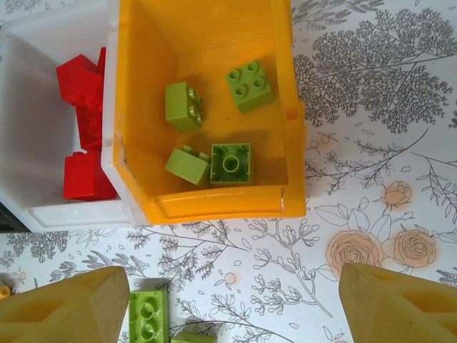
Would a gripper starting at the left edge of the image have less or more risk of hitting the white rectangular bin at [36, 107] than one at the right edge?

more

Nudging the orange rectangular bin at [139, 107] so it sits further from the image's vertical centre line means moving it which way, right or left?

left

